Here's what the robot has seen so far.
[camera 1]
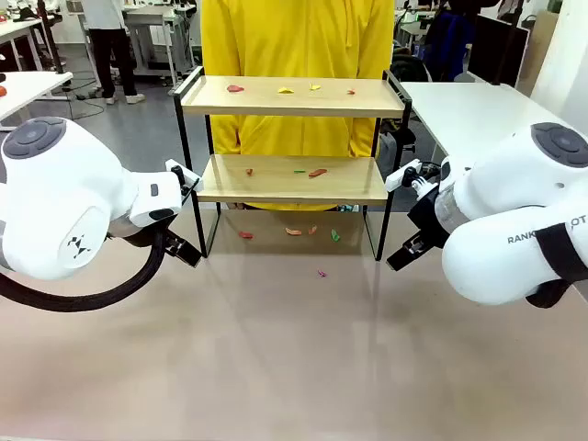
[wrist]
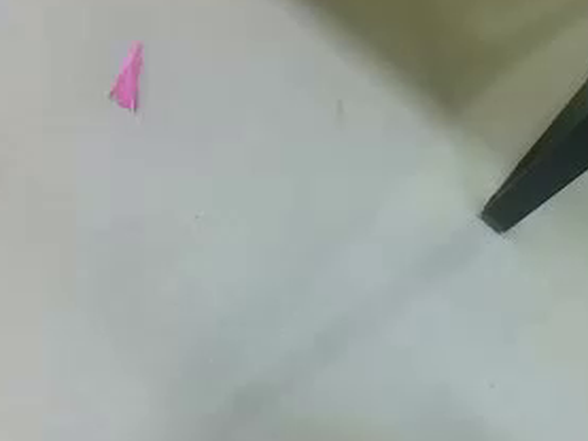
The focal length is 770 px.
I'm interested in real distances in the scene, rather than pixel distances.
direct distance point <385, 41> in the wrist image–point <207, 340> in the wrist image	119 millimetres.
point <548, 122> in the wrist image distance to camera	253 millimetres.
